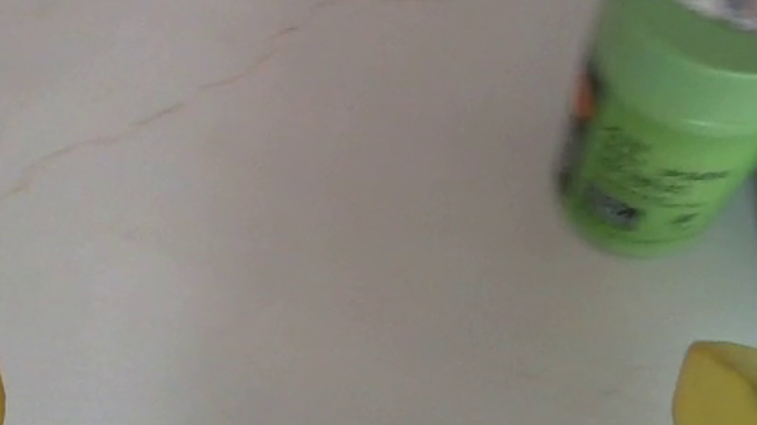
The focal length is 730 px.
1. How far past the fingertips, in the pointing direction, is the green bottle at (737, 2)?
7.1 cm
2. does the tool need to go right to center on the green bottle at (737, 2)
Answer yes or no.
Yes
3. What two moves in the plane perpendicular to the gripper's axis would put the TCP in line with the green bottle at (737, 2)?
Right 7.9 cm, up 2.8 cm
